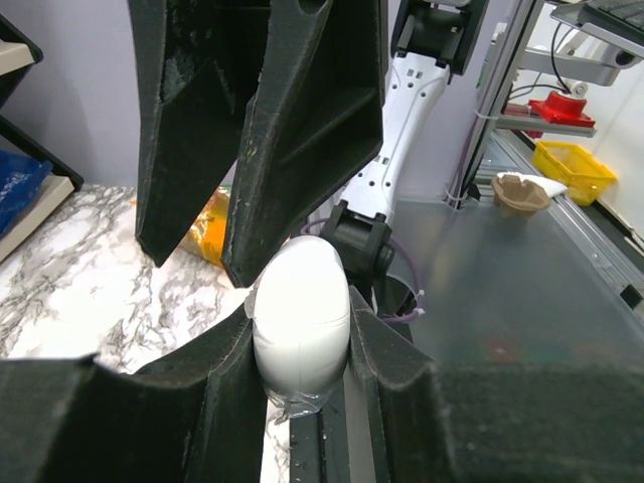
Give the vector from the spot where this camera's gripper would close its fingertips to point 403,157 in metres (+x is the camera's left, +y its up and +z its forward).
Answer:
(-0.096, 0.120, 0.301)

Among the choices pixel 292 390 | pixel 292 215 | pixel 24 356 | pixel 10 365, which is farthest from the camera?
pixel 24 356

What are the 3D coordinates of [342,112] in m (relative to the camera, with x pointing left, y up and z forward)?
(-0.006, 0.044, 0.131)

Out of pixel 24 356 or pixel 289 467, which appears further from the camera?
pixel 24 356

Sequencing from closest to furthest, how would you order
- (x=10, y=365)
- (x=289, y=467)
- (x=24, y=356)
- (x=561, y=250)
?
(x=10, y=365) < (x=289, y=467) < (x=24, y=356) < (x=561, y=250)

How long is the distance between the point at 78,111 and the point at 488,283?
0.726 m

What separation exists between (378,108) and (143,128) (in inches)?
3.12

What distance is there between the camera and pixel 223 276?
56.2 cm

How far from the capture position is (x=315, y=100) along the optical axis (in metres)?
0.127

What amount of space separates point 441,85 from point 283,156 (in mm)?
390

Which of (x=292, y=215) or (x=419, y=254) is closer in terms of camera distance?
(x=292, y=215)

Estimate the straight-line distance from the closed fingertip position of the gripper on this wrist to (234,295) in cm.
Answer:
40.9

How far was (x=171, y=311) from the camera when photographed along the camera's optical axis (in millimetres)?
503

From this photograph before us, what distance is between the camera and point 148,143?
0.120 meters

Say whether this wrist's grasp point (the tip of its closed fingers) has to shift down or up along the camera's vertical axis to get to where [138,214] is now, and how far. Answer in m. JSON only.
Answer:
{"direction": "up", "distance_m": 0.028}

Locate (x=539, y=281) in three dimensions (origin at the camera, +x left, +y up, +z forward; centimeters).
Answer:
(-35.3, -5.7, 64.2)

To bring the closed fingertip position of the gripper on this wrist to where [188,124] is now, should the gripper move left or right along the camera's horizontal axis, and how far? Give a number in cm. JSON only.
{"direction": "left", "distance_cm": 3.9}

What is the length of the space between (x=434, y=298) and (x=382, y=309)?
0.088 m

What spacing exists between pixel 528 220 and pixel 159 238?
0.802 metres

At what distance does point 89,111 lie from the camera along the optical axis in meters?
0.649

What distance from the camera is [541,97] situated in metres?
1.327

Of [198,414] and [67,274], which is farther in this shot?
[67,274]

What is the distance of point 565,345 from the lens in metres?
0.543

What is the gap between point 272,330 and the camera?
0.290ft

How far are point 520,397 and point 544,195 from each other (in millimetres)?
862

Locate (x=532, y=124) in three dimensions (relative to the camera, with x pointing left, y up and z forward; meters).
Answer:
(-0.637, 0.373, 1.196)

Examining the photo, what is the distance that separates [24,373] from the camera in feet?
0.110
